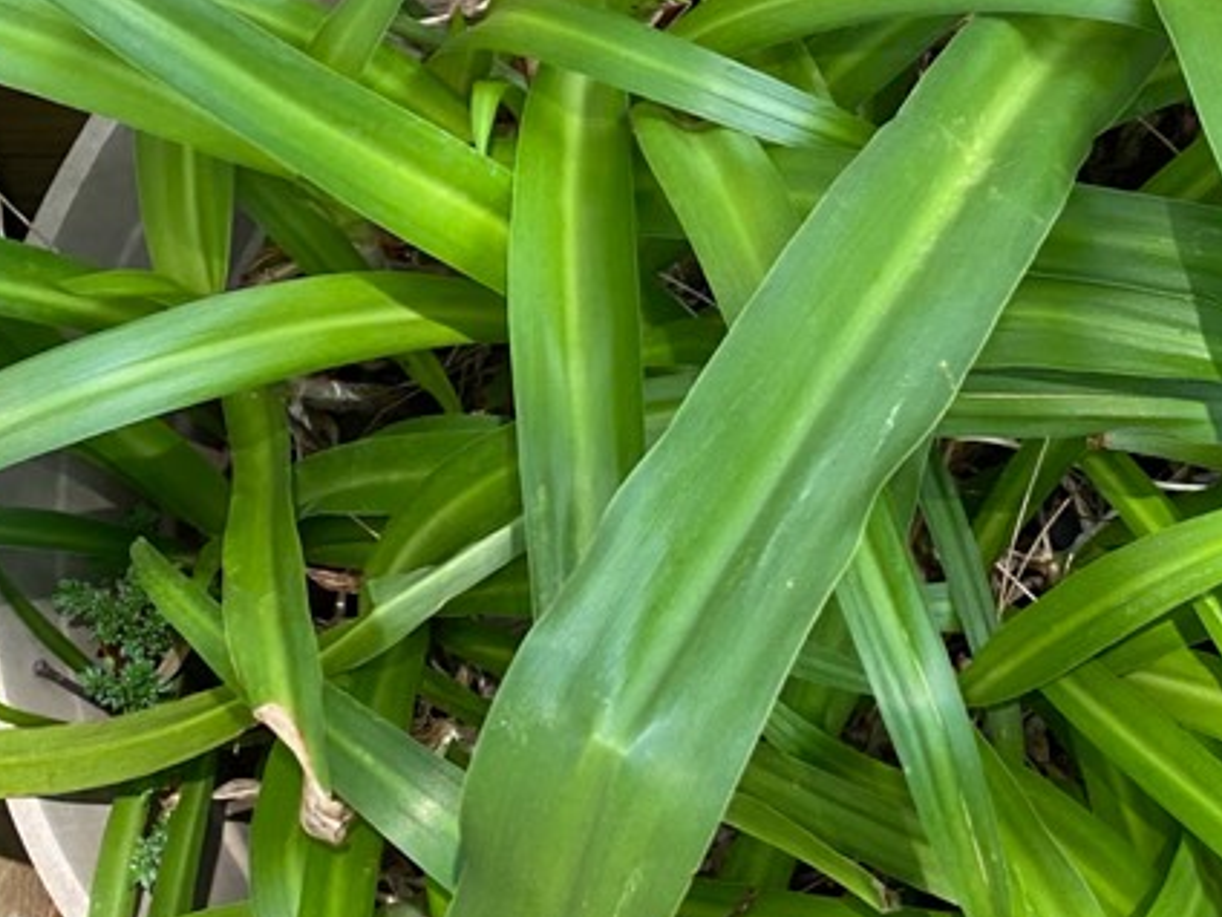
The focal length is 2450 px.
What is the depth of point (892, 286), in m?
0.522
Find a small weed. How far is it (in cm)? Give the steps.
Location: (119, 644)
Edge pixels: (82, 578), (151, 705)
Size in pixels = sqrt((151 - 82)^2 + (705 - 578)^2) = 145 px
Real size ≈ 4.1 cm
Depth = focal length * real size / size in pixels = 2450 * 4.1 / 145 = 69.3 cm
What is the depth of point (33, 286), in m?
0.632
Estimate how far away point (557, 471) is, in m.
0.575
